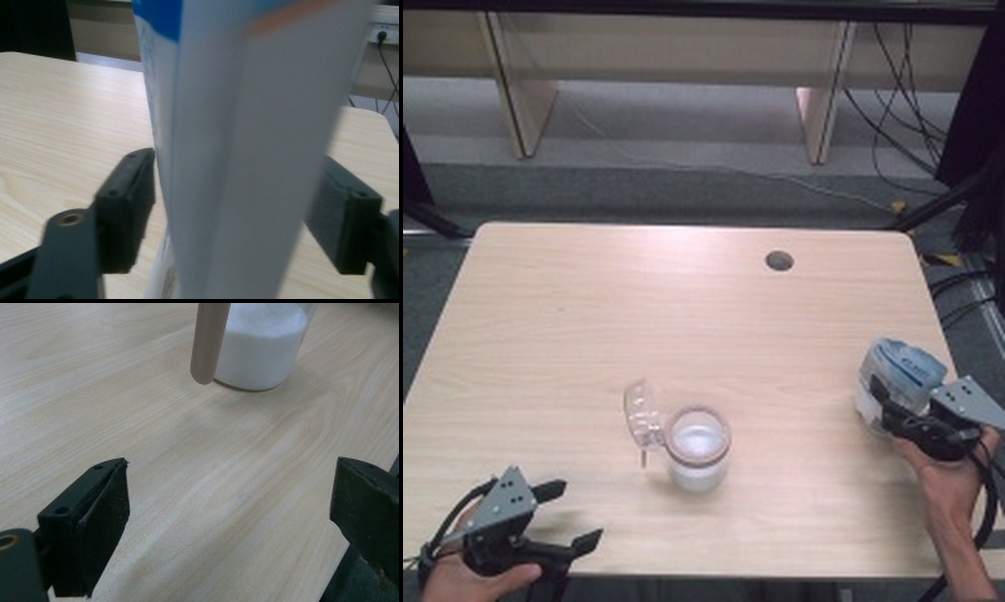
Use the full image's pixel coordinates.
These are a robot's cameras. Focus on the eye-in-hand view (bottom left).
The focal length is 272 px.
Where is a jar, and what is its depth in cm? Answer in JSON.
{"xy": [260, 345], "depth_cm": 18.3}
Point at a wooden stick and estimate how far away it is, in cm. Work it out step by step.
Position in the image: (207, 340)
Endpoints: (193, 340), (221, 345)
Apparent size = sqrt((221 - 193)**2 + (345 - 340)**2) = 28 px
True size ~ 1.6 cm
Depth = focal length * true size / apparent size = 272 * 1.6 / 28 = 15.5 cm
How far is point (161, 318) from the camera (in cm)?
26.8
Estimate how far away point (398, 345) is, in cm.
30.5
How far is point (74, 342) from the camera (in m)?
0.223
